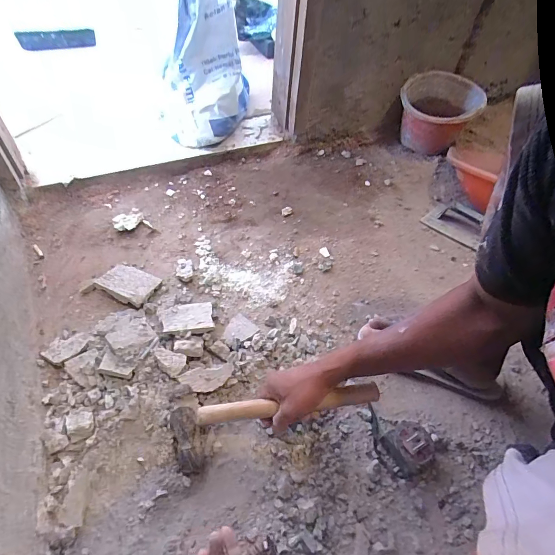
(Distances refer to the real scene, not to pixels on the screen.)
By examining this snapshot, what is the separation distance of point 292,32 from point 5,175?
2.395 ft

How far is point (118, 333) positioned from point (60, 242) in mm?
342

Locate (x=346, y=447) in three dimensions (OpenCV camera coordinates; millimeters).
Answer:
(109, 268, 554)

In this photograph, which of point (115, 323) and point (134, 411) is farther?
point (115, 323)

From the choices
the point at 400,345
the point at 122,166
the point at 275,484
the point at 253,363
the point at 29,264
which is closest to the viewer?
the point at 400,345

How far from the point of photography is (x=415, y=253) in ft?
2.774

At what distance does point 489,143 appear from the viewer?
4.109ft

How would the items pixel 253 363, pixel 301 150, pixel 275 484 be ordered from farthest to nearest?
pixel 301 150
pixel 253 363
pixel 275 484

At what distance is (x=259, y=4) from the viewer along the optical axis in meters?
1.410

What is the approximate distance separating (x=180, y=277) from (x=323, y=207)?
0.422 m

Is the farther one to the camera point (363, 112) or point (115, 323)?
point (363, 112)

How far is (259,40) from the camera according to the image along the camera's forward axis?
4.694ft

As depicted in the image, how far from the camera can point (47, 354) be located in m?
0.600

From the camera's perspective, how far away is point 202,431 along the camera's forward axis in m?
0.552

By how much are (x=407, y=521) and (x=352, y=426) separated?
142 mm

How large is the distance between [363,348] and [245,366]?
22.0 cm

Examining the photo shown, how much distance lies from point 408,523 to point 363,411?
0.159 meters

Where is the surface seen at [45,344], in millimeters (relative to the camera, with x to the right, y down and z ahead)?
(-417, 120, 630)

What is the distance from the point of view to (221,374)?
0.581m

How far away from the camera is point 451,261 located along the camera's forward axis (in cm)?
83.0

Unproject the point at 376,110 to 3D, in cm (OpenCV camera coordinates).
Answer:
(31.4, -52.7, 110.8)

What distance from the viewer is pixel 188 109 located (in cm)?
99.9

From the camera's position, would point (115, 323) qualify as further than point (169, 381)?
Yes
